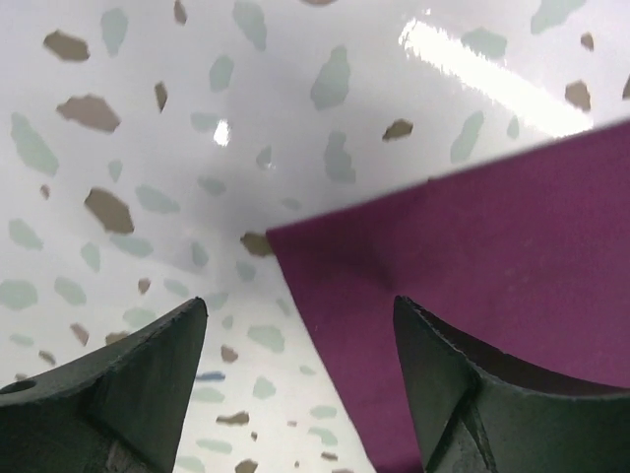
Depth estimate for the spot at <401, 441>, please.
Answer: 207 millimetres
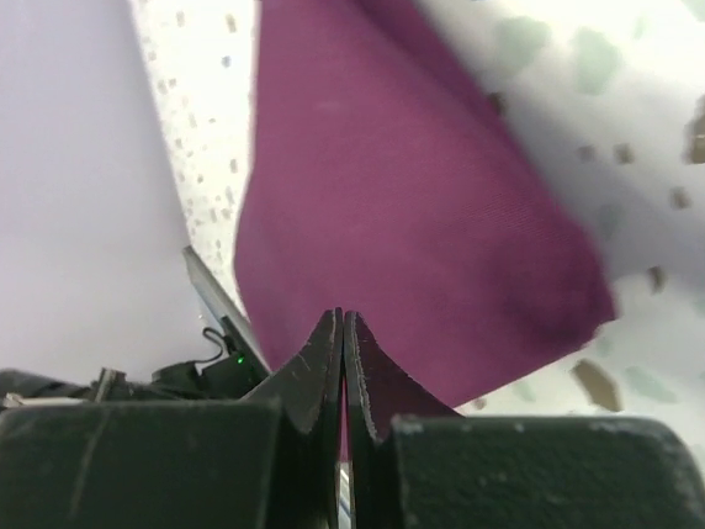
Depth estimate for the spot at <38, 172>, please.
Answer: 669 millimetres
